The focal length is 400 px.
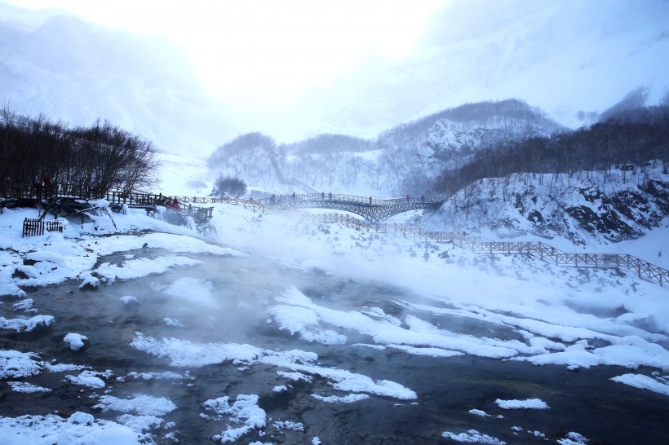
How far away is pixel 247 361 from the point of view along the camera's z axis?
10930mm

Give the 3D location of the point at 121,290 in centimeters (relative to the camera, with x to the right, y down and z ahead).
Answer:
(-812, 259, 1508)

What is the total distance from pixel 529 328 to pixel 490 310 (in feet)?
10.4

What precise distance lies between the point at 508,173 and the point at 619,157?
15811 millimetres

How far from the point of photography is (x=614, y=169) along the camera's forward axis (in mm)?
57312

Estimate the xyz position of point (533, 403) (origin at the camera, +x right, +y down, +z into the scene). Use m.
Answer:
(5.14, 4.66, 10.20)

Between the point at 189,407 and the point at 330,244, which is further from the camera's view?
the point at 330,244

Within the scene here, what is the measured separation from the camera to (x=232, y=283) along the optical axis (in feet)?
60.2

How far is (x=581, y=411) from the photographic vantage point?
32.8 feet

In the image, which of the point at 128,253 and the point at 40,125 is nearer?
the point at 128,253

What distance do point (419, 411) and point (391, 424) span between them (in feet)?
3.46

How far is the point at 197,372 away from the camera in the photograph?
32.2 ft

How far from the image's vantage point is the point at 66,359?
959cm

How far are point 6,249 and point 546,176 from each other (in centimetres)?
6295

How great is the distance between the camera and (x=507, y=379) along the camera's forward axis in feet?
38.6

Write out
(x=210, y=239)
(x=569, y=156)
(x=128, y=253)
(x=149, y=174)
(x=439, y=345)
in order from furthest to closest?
(x=569, y=156)
(x=149, y=174)
(x=210, y=239)
(x=128, y=253)
(x=439, y=345)

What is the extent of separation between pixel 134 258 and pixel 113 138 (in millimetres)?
25656

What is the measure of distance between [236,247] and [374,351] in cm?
2018

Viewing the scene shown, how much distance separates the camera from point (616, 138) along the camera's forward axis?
232 feet

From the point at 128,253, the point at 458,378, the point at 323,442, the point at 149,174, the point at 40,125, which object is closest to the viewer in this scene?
the point at 323,442

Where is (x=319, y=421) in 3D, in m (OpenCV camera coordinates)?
(-0.32, 4.17, 8.27)

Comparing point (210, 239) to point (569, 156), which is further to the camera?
point (569, 156)

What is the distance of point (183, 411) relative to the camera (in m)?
7.98
